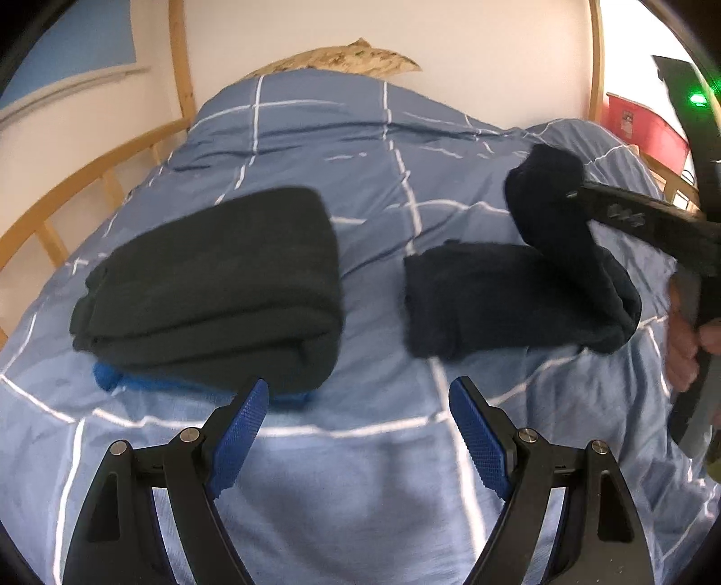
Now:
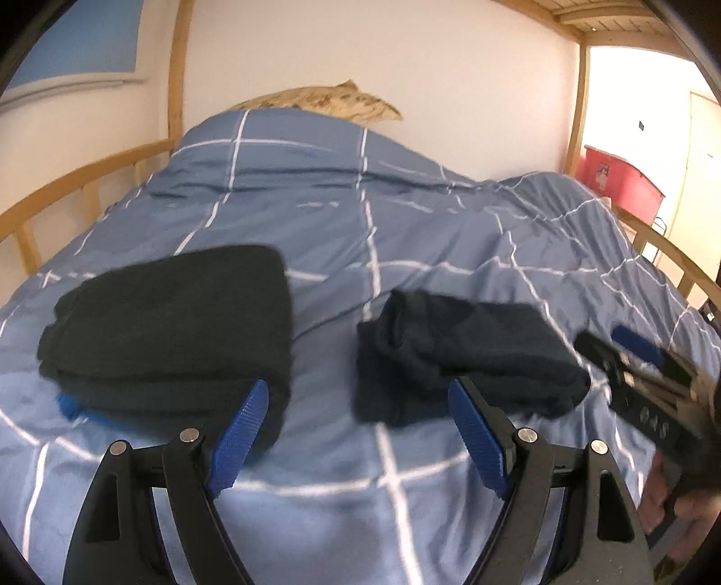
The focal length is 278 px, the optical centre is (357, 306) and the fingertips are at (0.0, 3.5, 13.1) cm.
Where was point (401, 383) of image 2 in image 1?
[451, 319]
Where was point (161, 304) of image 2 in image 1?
[196, 251]
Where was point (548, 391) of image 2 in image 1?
[594, 329]
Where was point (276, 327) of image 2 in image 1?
[323, 259]
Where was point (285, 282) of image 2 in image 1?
[327, 219]
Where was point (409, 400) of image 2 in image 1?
[465, 332]
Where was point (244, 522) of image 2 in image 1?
[294, 471]
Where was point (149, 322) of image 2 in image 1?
[185, 269]
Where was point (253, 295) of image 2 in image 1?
[294, 229]
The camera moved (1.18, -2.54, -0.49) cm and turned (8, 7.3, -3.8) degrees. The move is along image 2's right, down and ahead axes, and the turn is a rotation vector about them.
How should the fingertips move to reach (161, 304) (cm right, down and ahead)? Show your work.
Same point in image 1: (196, 251)
Lens distortion: too large to triangulate
Depth ≈ 18.3 cm
Right of the camera ≈ -15.8 cm
Down from the camera ≈ -0.2 cm
Offset = (right, down, depth) − fingertips = (-15.8, -0.2, 18.3) − (0.0, 3.5, 13.1) = (-15.8, -3.7, 5.2) cm
Would closing now pinch that exact spot? no
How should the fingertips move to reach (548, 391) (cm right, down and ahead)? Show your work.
Same point in image 1: (594, 329)
Lens distortion: too large to triangulate
Depth ≈ 22.9 cm
Right of the camera ≈ 19.8 cm
Down from the camera ≈ 8.8 cm
Offset = (right, down, depth) − fingertips = (19.8, 8.8, 22.9) − (0.0, 3.5, 13.1) = (19.8, 5.3, 9.8) cm
Would closing now pinch that exact spot? no
